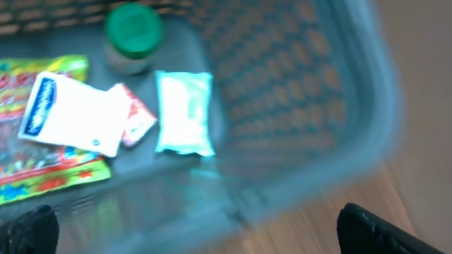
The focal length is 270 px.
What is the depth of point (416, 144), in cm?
52.2
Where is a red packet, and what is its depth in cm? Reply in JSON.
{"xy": [141, 119], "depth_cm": 37.4}
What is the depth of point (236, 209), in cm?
16.6
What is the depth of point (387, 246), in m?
0.070
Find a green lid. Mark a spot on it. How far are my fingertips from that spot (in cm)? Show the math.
Where the fingertips would meet: at (196, 219), depth ≈ 9.5 cm
Green lid: at (134, 26), depth ≈ 33.3 cm
Forward = object depth - fingertip depth = 33.3 - 9.5 = 23.8 cm
Right of the fingertips ≈ -7.9 cm
Down from the fingertips ≈ -15.2 cm
Total distance = √(forward² + right² + down²) = √(23.8² + (-7.9)² + (-15.2)²) = 29.3 cm
